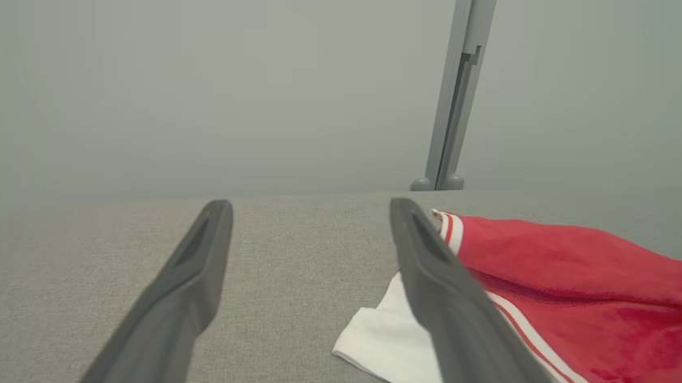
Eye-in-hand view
real distance the surface at 51,90 to the surface at 219,106	267 mm
distance from camera to the surface at 382,299	319 mm
depth separation the surface at 549,315 to the surface at 575,14	440 mm
nearer of the surface at 384,322 and the surface at 299,112	The surface at 384,322
range to the surface at 219,106	675 mm
the surface at 549,315–the surface at 382,299 distance	116 mm
distance from the surface at 299,112 to the surface at 575,14	525 mm
